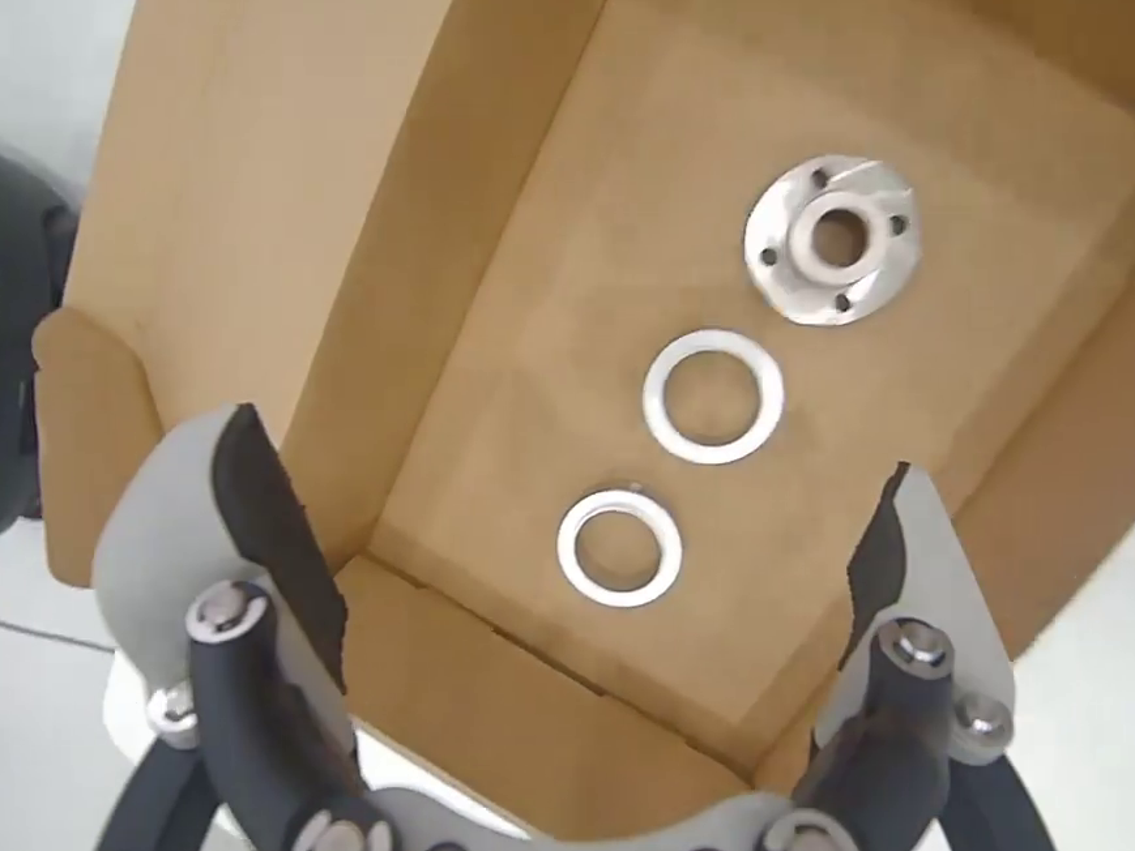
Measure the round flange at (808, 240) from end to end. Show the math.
True size ≈ 5.7 cm
Edge pixels: (743, 240), (920, 240)
Apparent size = 920 - 743 = 177 px
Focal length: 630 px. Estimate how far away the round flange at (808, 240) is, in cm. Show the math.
Distance = focal length · true size / apparent size = 630 · 5.7 / 177 = 20.3 cm
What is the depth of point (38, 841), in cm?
160.0
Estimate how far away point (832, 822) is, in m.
0.06
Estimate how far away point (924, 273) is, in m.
0.21
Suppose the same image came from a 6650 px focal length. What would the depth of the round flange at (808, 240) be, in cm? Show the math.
Distance = focal length · true size / apparent size = 6650 · 5.7 / 177 = 214.2 cm
